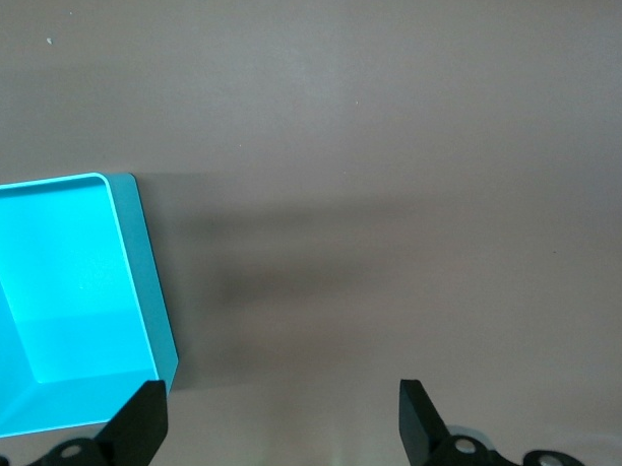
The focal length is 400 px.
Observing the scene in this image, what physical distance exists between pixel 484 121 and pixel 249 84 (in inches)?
12.56

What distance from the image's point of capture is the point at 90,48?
1.601 ft

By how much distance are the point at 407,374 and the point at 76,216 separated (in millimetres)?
548

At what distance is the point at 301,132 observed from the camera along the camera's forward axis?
1.730ft

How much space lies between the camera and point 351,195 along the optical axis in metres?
0.553

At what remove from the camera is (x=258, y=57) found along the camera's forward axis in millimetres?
501

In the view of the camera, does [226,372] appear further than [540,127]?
Yes

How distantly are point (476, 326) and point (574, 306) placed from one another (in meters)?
0.160

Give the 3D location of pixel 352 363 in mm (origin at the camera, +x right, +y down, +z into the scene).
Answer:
(65, 208, 621)

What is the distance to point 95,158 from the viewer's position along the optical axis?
0.521 metres

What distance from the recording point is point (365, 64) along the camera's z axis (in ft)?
1.674

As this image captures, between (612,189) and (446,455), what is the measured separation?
0.632 metres

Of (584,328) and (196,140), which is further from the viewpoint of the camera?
(584,328)

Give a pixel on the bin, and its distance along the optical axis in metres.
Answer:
(133, 245), 0.480 metres

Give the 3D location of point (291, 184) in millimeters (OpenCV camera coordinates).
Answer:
(-27, -67, 544)

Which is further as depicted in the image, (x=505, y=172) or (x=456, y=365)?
(x=456, y=365)

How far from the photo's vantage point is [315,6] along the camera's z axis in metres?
0.490

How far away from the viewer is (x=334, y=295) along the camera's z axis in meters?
0.590
